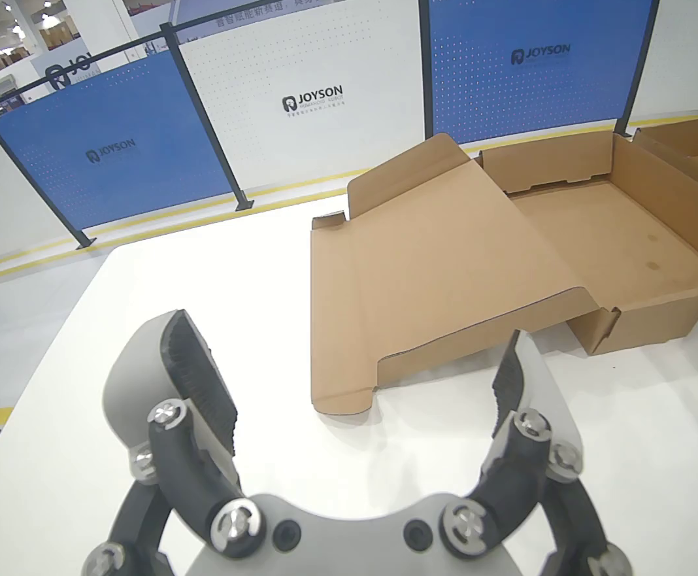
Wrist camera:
Tell me the distance from the viewpoint to the spot at pixel <316, 246>.
A: 487 millimetres
B: 241 millimetres
C: 1981 millimetres
D: 982 millimetres
=> A
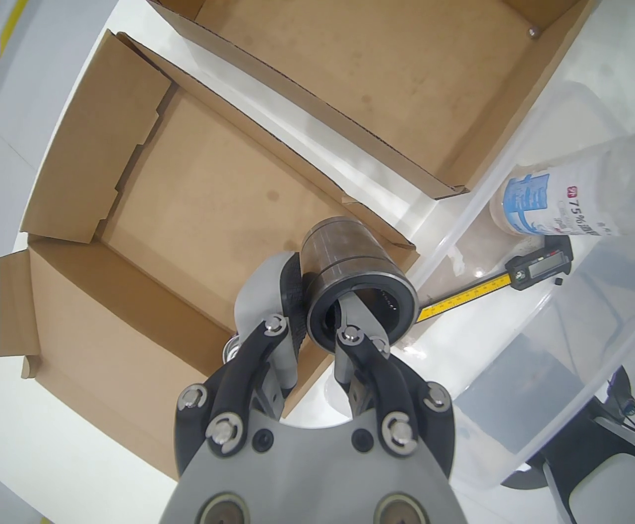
Tell me the distance from the viewpoint to the spot at pixel <315, 503>.
A: 31 millimetres
B: 48 millimetres
=> B
